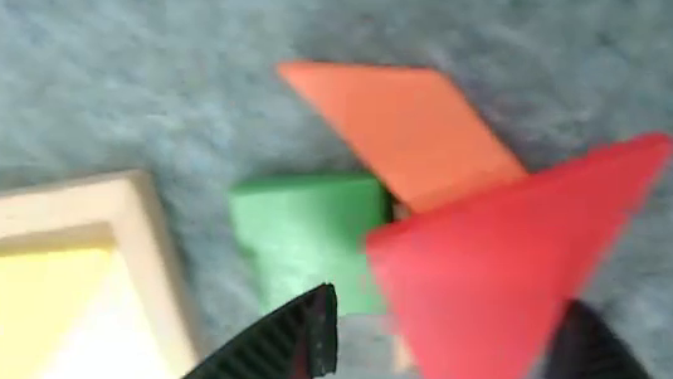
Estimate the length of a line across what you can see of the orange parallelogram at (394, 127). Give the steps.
Physical size ≈ 2.5 cm
Edges: (362, 159), (446, 78)
Size in the image = √((446 - 362)² + (159 - 78)²) = 117 px
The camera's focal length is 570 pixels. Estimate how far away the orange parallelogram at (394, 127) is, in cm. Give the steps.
Distance from the camera = focal length × physical size / size in the image = 570 × 2.5 / 117 = 12.2 cm
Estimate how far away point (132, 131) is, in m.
0.138
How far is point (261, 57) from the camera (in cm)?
12.8
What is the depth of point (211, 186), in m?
0.141
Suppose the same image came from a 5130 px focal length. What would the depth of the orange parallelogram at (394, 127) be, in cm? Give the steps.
Distance from the camera = focal length × physical size / size in the image = 5130 × 2.5 / 117 = 109.6 cm
